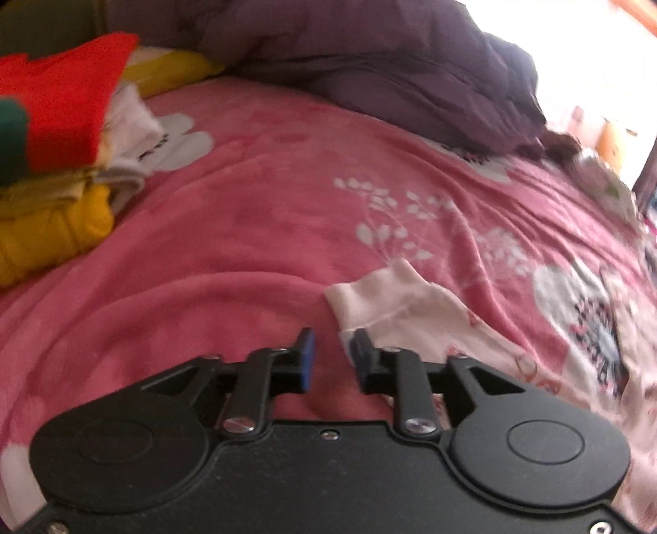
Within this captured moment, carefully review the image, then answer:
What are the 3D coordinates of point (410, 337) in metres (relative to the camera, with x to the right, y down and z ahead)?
(0.046, 0.041, 0.168)

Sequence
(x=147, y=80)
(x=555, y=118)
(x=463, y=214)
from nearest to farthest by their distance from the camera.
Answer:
(x=463, y=214) < (x=147, y=80) < (x=555, y=118)

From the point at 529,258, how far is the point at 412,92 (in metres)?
0.333

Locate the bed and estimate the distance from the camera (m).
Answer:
(246,214), 0.212 m

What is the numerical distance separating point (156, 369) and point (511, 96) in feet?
2.315

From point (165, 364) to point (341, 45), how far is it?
0.505m

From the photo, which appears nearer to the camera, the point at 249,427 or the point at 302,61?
the point at 249,427

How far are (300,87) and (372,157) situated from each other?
29.6cm

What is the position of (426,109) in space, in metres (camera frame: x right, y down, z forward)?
(0.159, -0.254, 0.439)

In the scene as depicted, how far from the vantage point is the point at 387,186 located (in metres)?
0.293

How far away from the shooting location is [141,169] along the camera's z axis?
185mm

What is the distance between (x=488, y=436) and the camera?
5.3cm

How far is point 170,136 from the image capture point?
29.0 cm

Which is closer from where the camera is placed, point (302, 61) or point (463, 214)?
point (463, 214)

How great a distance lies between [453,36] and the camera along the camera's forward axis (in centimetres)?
38.3

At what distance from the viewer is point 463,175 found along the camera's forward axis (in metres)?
0.352

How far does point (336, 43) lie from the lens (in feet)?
1.328

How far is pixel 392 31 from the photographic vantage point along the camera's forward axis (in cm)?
37.6
